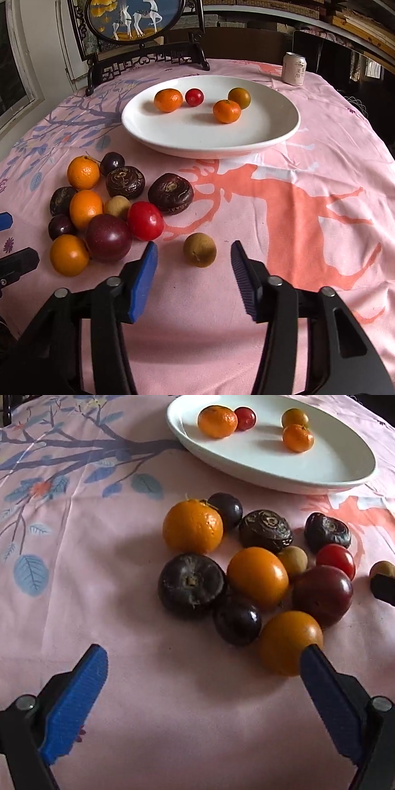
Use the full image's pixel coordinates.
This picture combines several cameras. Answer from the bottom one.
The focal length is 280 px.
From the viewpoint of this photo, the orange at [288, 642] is 0.135 m away.
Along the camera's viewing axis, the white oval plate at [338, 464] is 0.277 m out.
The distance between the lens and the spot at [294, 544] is 0.209 m.
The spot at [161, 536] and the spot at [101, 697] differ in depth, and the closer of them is the spot at [101, 697].
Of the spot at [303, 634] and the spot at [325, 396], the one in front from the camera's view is the spot at [303, 634].
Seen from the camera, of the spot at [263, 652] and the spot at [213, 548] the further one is the spot at [213, 548].
